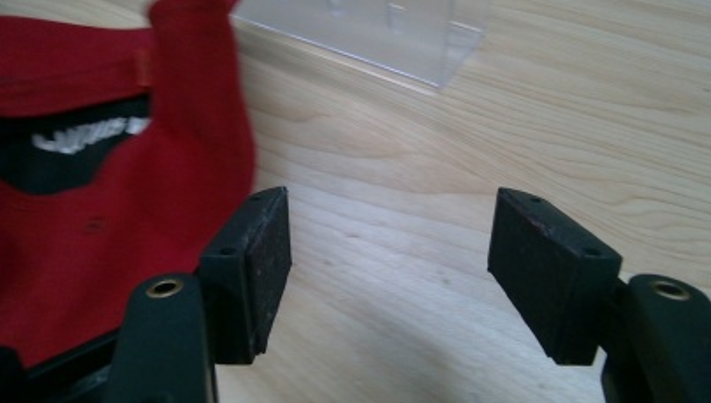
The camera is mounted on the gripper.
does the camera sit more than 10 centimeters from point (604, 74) Yes
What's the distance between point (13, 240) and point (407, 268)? approx 16.6 centimeters
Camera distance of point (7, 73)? Point (7, 73) sits about 20.4 centimeters away.
